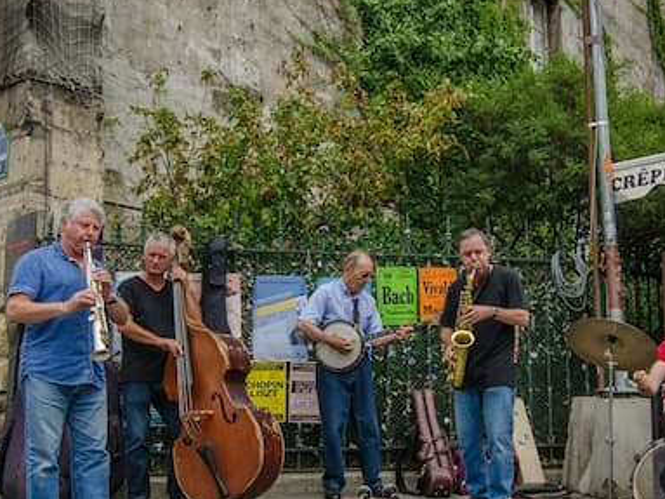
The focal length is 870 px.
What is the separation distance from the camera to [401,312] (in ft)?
26.2

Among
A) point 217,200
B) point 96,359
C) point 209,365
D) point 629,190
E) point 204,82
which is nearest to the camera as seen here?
point 96,359

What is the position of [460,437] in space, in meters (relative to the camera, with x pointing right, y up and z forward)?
(0.89, -1.31, 6.04)

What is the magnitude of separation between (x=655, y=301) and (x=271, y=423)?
5.51 metres

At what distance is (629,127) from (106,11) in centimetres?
660

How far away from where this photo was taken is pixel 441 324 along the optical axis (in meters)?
6.15

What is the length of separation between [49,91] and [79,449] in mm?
3817

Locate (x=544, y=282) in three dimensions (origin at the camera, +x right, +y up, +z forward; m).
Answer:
(2.06, -0.32, 8.45)

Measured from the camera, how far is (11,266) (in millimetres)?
7309

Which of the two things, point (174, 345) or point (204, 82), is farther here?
point (204, 82)

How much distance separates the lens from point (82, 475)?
4.89 meters

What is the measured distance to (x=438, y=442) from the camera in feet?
24.2

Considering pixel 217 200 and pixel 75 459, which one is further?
pixel 217 200

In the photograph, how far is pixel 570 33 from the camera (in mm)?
18221

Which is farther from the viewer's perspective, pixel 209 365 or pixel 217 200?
pixel 217 200

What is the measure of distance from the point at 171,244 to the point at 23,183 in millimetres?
2055

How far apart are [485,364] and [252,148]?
4.62m

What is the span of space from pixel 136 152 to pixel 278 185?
199 centimetres

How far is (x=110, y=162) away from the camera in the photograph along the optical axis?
33.8 feet

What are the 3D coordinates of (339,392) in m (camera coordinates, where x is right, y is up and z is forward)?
(0.05, -1.10, 6.73)

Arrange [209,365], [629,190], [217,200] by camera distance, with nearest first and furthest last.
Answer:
[209,365] < [629,190] < [217,200]

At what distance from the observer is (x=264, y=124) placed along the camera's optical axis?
11.5m

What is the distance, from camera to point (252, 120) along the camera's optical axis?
31.9ft
